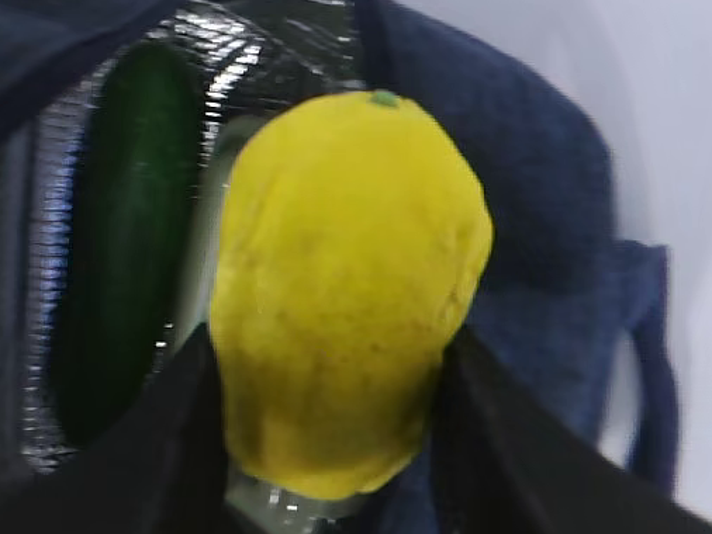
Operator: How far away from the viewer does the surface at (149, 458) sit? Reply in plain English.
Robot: Roughly 8.0 centimetres from the viewpoint.
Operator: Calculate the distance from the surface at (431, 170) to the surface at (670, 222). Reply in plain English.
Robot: roughly 15.4 centimetres
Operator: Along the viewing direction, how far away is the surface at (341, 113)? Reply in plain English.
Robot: Roughly 10.0 centimetres.
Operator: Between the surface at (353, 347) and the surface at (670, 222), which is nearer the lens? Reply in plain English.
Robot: The surface at (353, 347) is closer.
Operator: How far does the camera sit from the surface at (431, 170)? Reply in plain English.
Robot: Its depth is about 9.8 centimetres.
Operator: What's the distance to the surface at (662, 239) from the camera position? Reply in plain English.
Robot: Approximately 22.5 centimetres.
